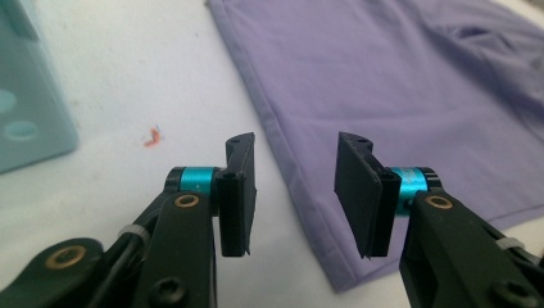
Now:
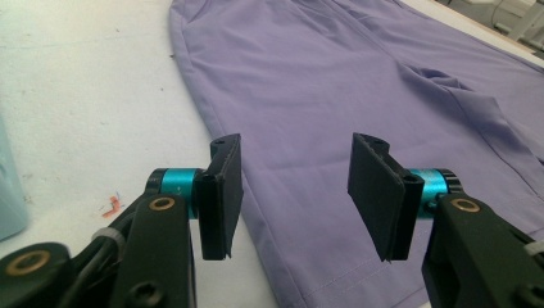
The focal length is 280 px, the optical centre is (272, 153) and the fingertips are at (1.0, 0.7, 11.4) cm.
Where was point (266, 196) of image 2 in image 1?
[298, 140]
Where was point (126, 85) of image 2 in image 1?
[161, 27]
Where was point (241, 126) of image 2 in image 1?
[274, 76]
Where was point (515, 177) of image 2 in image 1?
[542, 151]
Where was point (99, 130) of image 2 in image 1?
[137, 67]
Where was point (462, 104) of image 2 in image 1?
[496, 73]
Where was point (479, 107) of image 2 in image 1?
[513, 77]
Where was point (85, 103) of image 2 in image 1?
[123, 41]
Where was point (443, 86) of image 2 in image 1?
[478, 49]
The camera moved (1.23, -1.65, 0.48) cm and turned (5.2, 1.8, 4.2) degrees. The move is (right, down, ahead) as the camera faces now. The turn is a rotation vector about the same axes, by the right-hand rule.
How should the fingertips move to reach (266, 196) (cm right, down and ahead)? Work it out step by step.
Match in image 1: (298, 140)
Lens distortion: small
Without the rotation = (298, 140) rotated by (-5.2, -1.8, -4.2) degrees = (289, 164)
Disparity in y = 164 - 196 = -32 px
Pixels from centre = 164 - 153 = 11 px
Depth = (focal length * move down - pixels from centre * move ahead) / disparity = (280 * (-1.65) - 11 * 0.48) / (-32) = (-462 - 5.28) / (-32) = -467.28 / (-32) = 14.6 cm
Right of the camera = (x - centre x) * depth / focal length = (266 - 272) * 14.6 / 280 = -0.3 cm
Down from the camera = (y - centre y) * depth / focal length = (196 - 153) * 14.6 / 280 = 2.2 cm
Offset = (right, down, depth) - fingertips = (-0.3, 2.2, 14.6) - (1.0, 0.7, 11.4) = (-1.3, 1.5, 3.2) cm
Between the fingers? no
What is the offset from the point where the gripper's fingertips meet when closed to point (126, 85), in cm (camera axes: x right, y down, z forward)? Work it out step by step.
Match in image 1: (161, 27)
Lens distortion: small
Without the rotation = (161, 27) rotated by (-5.2, -1.8, -4.2) degrees = (147, 63)
Disparity in y = 63 - 85 = -22 px
Pixels from centre = 63 - 153 = -90 px
Depth = (focal length * move down - pixels from centre * move ahead) / disparity = (280 * (-1.65) - (-90) * 0.48) / (-22) = (-462 - (-43.2)) / (-22) = -418.8 / (-22) = 19.0 cm
Right of the camera = (x - centre x) * depth / focal length = (126 - 272) * 19.0 / 280 = -9.9 cm
Down from the camera = (y - centre y) * depth / focal length = (85 - 153) * 19.0 / 280 = -4.6 cm
Offset = (right, down, depth) - fingertips = (-9.9, -4.6, 19.0) - (1.0, 0.7, 11.4) = (-10.9, -5.3, 7.6) cm
Between the fingers? no
